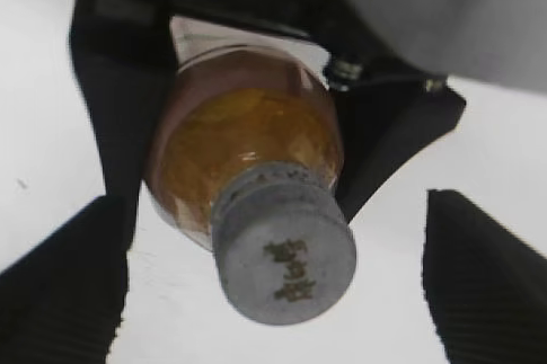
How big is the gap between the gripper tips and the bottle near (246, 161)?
Roughly 22 millimeters.

